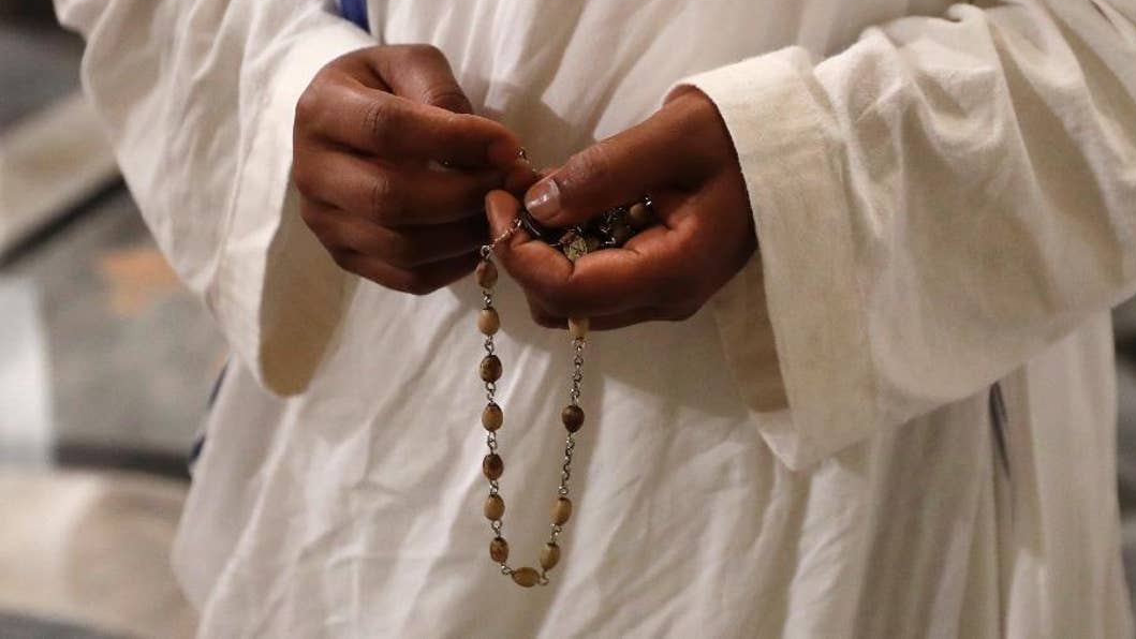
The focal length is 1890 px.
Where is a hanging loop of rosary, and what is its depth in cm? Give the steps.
Pixel: (571, 412)
Edges: (509, 574), (566, 229)
Span in the image = √((566 − 509)² + (574 − 229)²) = 350 px
Physical span ≈ 12.6 cm
Distance = focal length × physical span / span in the image = 1890 × 12.6 / 350 = 68.0 cm
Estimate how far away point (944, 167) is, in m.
0.691
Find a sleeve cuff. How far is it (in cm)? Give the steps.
Pixel: (793, 265)
Edges: (773, 51), (816, 461)
Span in the image = √((816 − 773)² + (461 − 51)²) = 412 px
Physical span ≈ 14.7 cm
Distance = focal length × physical span / span in the image = 1890 × 14.7 / 412 = 67.4 cm
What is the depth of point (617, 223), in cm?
66.8
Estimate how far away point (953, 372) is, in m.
0.708
